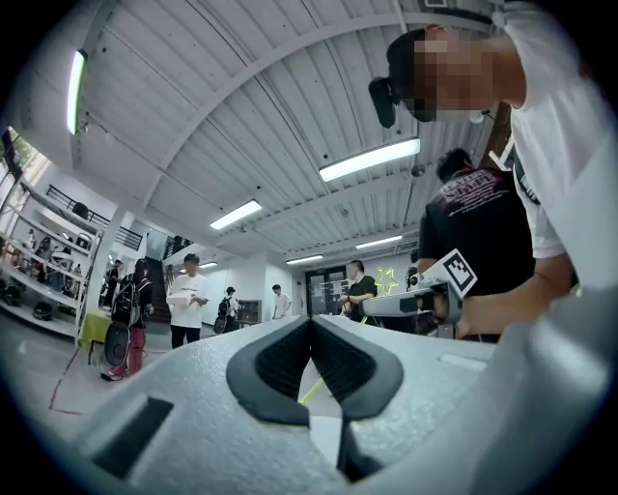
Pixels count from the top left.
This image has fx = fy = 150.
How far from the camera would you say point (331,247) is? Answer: around 4.33 meters
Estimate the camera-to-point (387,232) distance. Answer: around 3.77 meters
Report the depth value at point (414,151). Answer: around 1.28 meters
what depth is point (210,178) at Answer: around 1.95 meters
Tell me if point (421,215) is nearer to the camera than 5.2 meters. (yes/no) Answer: yes
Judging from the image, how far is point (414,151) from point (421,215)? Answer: around 2.56 meters
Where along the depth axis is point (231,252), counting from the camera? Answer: around 4.12 meters
